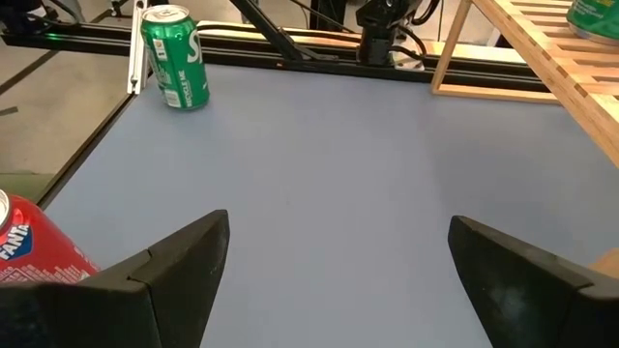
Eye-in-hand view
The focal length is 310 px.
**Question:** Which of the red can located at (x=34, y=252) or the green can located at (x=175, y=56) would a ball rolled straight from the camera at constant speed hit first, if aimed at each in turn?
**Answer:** the red can

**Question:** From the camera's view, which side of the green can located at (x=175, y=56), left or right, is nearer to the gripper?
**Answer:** right

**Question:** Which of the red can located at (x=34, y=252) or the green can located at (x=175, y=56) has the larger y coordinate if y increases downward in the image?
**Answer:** the red can

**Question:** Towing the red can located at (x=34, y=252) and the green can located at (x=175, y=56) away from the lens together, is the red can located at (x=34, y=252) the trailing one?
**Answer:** yes

